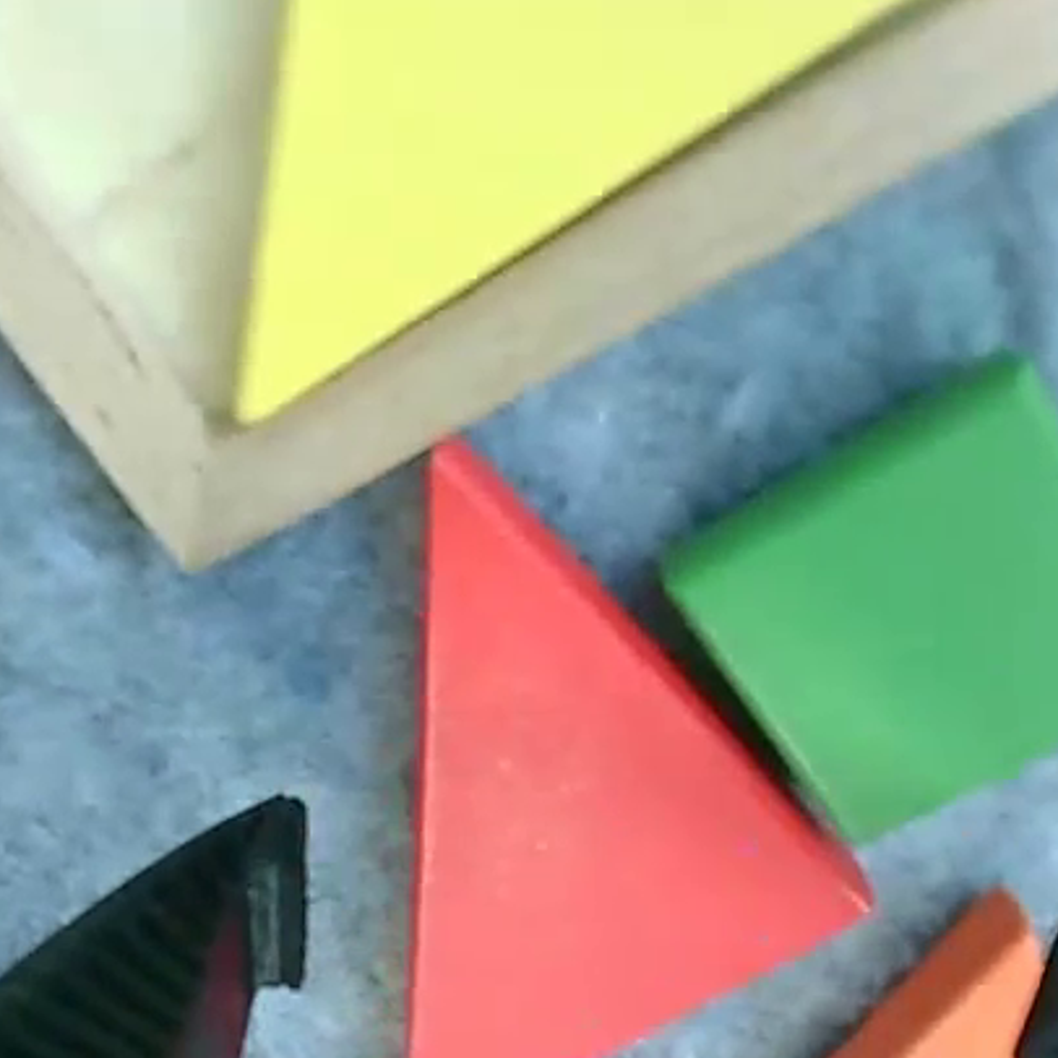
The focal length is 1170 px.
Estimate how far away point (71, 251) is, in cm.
9.9
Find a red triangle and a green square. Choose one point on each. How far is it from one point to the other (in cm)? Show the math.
Red triangle: pixel (616, 871), depth ≈ 12.3 cm
Green square: pixel (934, 611), depth ≈ 10.6 cm
Gap in the image plane ≈ 3.7 cm
Depth gap = 12.3 − 10.6 = 1.7 cm
Straight-line distance = √(gap in the image plane² + depth gap²) = √(3.7² + 1.7²) = 4.1 cm
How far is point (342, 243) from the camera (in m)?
0.094
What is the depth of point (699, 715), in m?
0.115
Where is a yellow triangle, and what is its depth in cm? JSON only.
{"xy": [452, 123], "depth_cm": 9.0}
